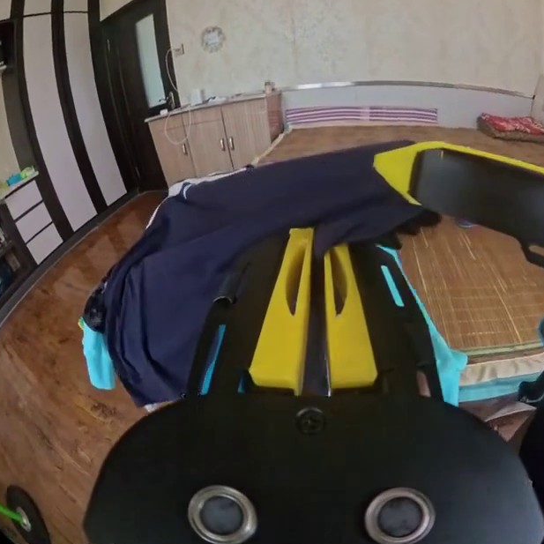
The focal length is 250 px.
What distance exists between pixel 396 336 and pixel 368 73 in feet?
7.16

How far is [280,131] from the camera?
6.061ft

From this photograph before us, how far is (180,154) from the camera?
1969mm

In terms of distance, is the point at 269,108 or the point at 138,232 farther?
the point at 138,232

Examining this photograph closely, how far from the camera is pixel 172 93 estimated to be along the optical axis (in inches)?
79.00

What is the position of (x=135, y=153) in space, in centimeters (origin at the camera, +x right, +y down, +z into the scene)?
(-173.5, -132.9, 261.1)

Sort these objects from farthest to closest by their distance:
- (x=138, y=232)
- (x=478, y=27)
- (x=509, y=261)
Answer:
(x=138, y=232) → (x=478, y=27) → (x=509, y=261)

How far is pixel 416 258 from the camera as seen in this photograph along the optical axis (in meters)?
0.49

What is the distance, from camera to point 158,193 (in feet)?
9.32

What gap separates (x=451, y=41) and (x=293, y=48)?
4.343 ft

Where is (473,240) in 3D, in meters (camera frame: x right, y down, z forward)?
(0.498, -0.060, 0.480)

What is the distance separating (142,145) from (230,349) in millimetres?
3230

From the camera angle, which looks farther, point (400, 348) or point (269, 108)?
point (269, 108)

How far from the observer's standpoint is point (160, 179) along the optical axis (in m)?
2.75

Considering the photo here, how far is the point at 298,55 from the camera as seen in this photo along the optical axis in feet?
4.90

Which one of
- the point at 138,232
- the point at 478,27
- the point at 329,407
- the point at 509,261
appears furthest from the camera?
the point at 138,232

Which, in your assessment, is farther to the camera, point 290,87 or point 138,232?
point 138,232

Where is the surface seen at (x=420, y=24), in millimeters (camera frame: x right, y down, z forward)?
(1041, -1842, 1004)

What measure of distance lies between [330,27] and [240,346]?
88.85 inches

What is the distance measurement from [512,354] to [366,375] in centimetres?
39.4

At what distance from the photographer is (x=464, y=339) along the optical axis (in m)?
0.32

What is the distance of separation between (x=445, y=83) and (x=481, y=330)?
2.10m

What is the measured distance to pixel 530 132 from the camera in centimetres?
95.2
